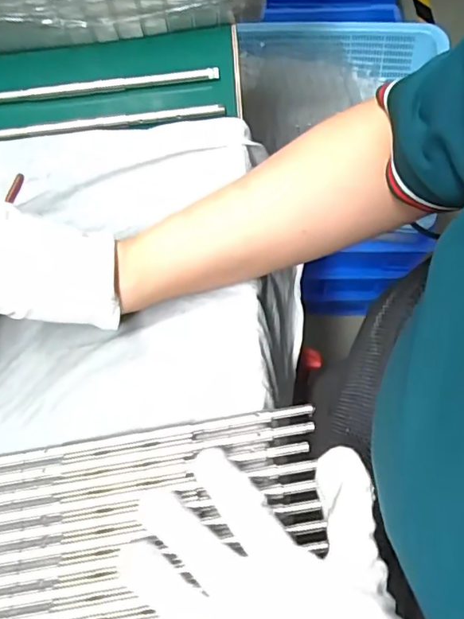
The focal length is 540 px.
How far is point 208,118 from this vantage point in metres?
0.386

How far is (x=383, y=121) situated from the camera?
306mm

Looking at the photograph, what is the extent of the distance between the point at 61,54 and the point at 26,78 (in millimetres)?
34

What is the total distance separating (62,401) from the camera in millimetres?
327

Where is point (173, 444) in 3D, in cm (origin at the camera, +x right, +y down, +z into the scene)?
(-3.3, 7.6, 31.4)

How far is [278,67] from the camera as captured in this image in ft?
2.588

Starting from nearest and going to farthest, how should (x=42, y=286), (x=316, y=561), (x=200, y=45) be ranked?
(x=316, y=561) → (x=42, y=286) → (x=200, y=45)

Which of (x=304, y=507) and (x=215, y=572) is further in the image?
(x=304, y=507)

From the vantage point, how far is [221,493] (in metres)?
0.292

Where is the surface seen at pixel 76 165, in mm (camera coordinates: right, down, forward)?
(-110, -102, 381)

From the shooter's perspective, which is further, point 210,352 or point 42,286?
point 210,352

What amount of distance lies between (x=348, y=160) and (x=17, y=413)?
245 mm

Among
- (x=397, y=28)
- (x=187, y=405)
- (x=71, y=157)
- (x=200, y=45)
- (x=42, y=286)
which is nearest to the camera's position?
(x=42, y=286)

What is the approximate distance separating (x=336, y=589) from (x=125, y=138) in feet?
1.007

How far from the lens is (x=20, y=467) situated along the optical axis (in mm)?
316

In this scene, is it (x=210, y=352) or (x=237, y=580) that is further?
(x=210, y=352)

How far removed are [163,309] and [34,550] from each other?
5.81 inches

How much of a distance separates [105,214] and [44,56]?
0.505ft

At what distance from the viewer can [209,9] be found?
1.316 ft

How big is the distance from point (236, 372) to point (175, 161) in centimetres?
15.6

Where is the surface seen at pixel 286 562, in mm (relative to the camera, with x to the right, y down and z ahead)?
(26, 117, 261)

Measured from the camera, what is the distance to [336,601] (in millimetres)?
245

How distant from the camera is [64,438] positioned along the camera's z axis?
0.320m
